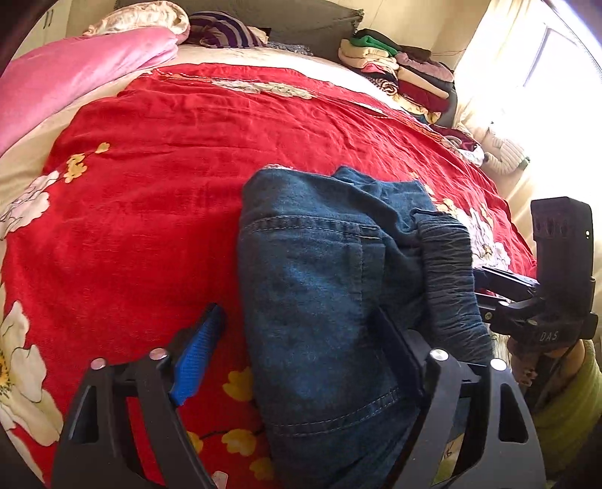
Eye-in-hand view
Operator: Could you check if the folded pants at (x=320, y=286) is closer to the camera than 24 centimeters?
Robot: Yes
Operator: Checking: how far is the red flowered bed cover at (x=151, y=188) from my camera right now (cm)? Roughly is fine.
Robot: 14 centimeters
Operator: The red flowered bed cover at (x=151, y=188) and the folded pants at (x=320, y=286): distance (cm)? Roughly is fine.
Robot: 14 centimeters
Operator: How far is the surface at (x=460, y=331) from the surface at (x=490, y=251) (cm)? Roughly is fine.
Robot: 26 centimeters
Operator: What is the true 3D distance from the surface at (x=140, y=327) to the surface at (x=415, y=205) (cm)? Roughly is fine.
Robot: 21 centimeters
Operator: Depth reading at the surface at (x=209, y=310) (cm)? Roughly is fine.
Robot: 10 centimeters
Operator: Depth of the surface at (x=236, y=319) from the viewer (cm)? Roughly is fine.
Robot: 11 centimeters
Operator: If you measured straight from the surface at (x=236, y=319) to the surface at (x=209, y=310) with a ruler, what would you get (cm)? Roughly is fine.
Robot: 2 centimeters
